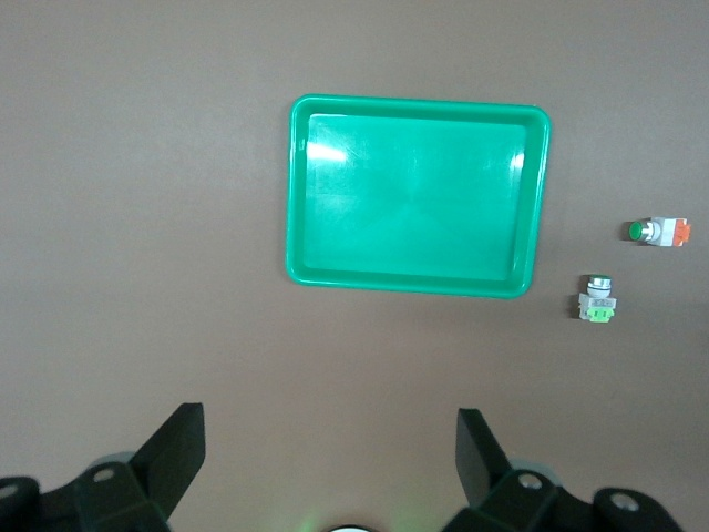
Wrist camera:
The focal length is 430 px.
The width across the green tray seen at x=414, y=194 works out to 34 cm.
